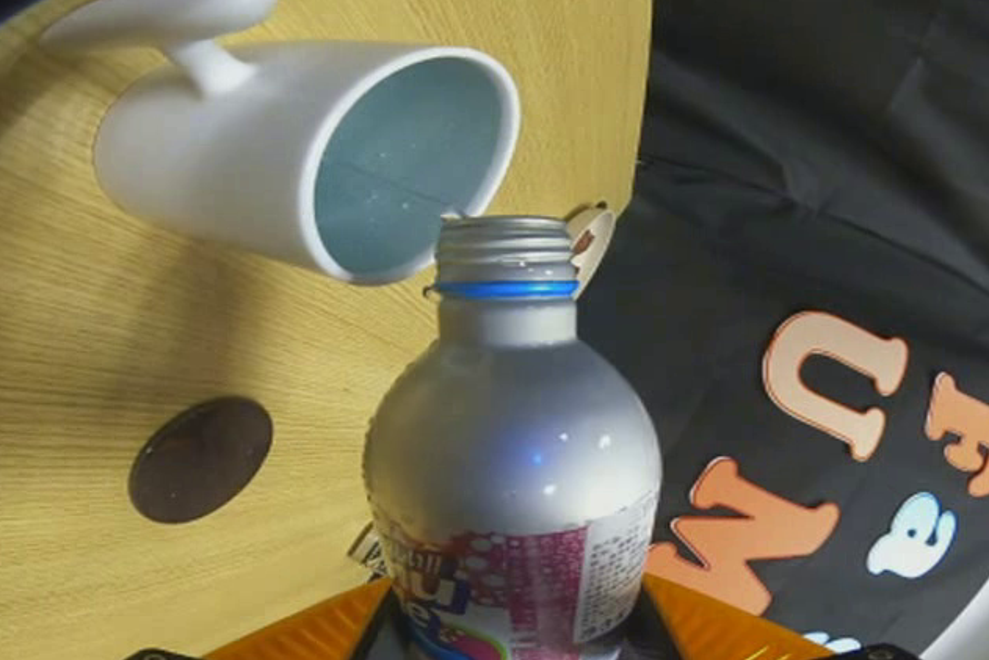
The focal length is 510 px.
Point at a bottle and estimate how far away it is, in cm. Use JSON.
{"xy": [514, 466], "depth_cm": 8.8}
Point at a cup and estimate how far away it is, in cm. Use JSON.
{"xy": [292, 148], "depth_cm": 6.9}
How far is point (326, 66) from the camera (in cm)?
7.1
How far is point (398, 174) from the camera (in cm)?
12.6
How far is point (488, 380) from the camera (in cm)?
9.3
